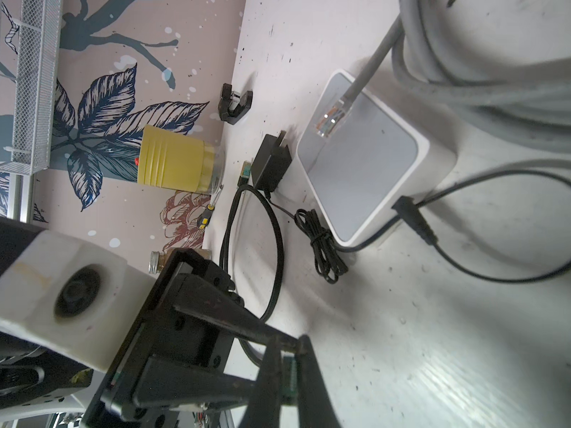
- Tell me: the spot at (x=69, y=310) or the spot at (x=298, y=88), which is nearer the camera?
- the spot at (x=69, y=310)
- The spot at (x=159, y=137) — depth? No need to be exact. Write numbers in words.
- forty-six centimetres
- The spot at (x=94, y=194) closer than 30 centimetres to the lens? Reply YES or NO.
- NO
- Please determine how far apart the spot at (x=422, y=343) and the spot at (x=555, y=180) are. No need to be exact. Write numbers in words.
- eight centimetres
